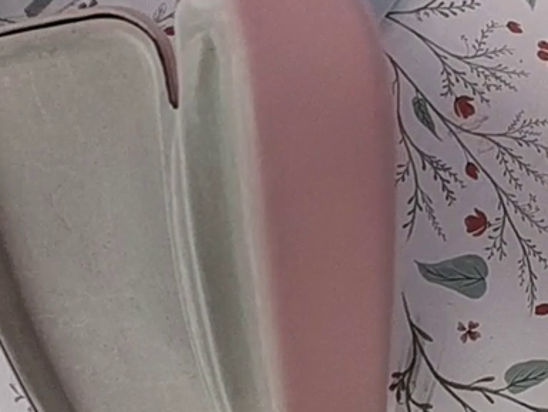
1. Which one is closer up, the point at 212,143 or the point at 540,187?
point at 212,143
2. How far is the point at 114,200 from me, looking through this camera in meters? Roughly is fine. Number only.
0.12
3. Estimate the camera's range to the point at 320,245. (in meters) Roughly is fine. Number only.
0.05
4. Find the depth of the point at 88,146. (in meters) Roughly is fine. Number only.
0.11
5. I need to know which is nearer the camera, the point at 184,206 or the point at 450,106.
point at 184,206
